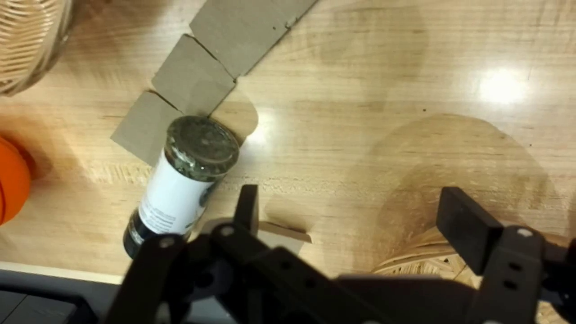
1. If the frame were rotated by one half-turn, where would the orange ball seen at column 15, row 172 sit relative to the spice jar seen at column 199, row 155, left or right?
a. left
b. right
b
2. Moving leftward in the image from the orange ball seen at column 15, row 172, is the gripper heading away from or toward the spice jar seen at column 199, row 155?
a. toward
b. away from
b
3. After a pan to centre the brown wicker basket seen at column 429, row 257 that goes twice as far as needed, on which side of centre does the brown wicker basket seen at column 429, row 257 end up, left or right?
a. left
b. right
a
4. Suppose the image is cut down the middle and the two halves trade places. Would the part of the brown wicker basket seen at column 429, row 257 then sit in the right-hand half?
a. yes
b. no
b
